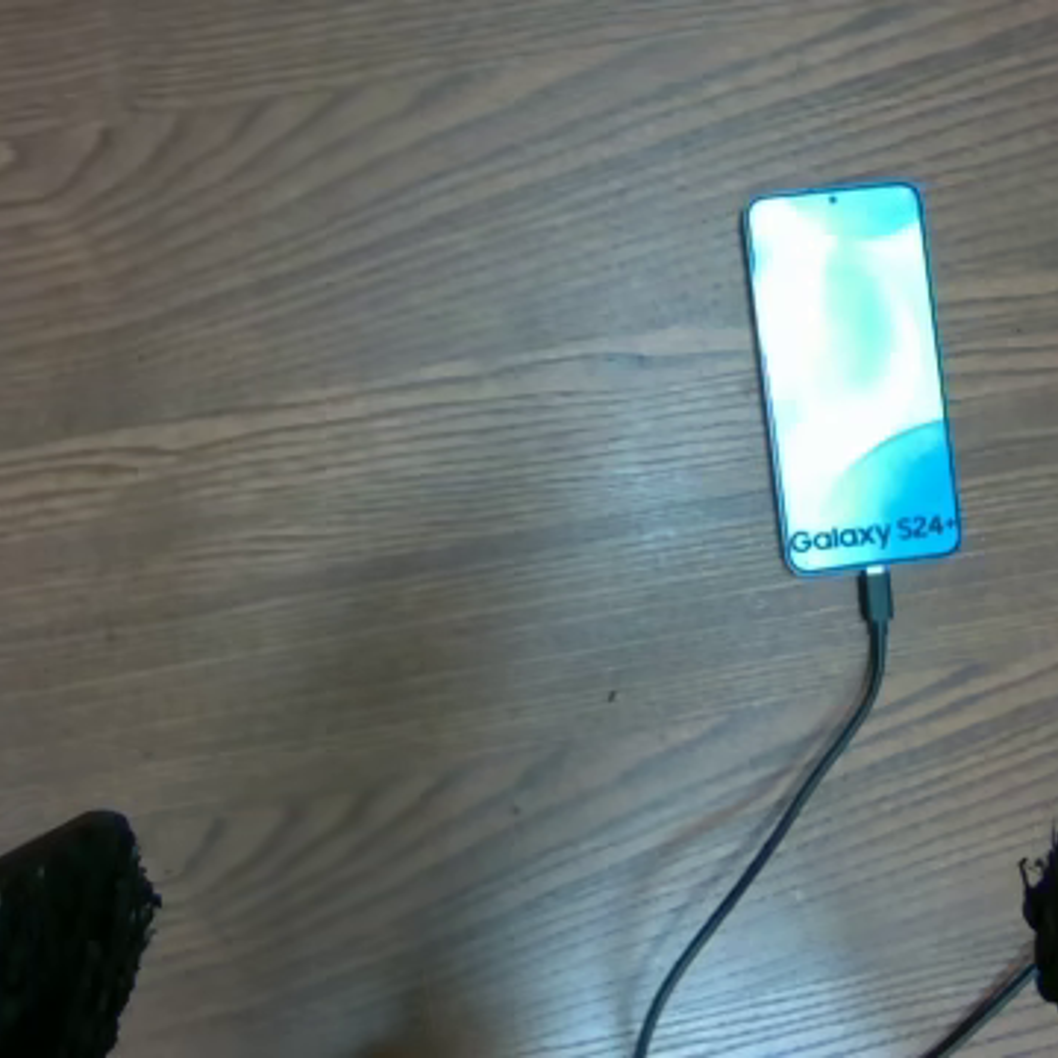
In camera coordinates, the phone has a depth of 40 centimetres.
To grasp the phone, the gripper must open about 7 centimetres.
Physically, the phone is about 16 centimetres in length.
